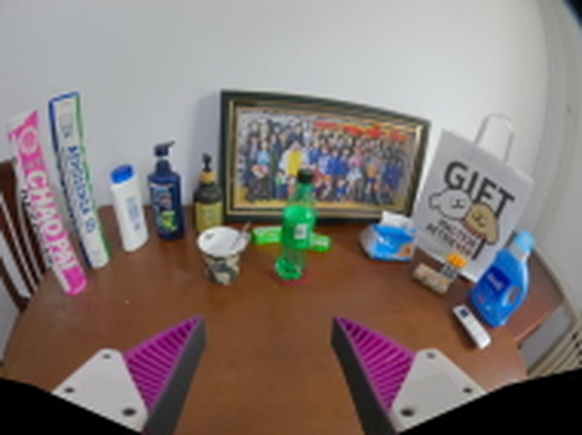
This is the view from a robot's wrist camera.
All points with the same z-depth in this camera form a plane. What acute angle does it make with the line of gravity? 33 degrees
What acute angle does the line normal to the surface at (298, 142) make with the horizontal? 11 degrees
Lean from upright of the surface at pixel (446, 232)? 3 degrees
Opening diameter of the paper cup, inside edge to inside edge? 8.4cm
